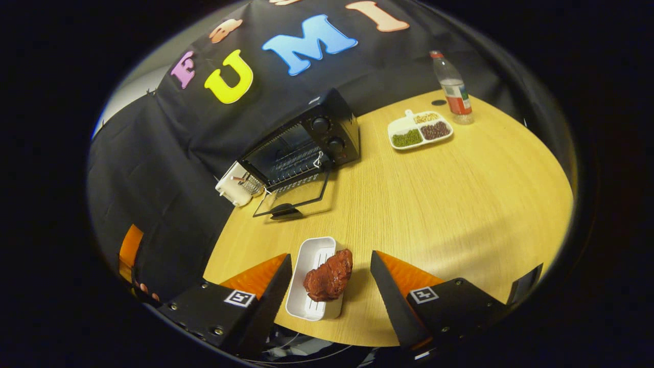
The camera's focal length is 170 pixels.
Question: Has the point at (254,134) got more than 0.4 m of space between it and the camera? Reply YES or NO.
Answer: YES

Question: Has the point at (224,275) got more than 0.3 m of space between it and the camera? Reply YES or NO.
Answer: YES

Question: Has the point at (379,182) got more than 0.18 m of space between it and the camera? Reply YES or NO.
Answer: YES

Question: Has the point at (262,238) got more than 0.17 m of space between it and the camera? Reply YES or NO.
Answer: YES

